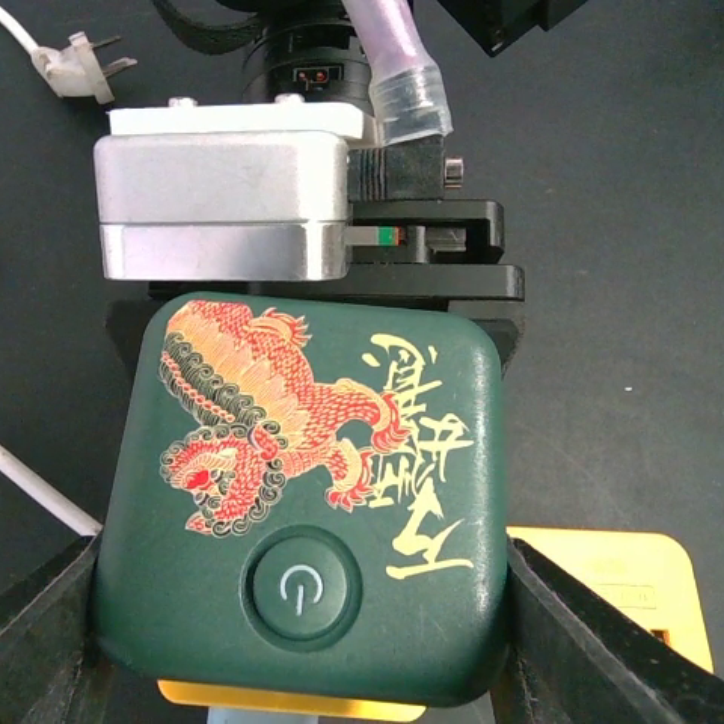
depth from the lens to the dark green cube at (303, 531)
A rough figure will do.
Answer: I'd estimate 8 cm.
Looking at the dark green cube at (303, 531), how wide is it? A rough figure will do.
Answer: Around 6 cm, I'd say.
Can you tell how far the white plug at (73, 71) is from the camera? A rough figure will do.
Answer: It's about 30 cm away.
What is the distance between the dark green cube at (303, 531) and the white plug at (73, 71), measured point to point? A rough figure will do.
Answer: It comes to 30 cm.
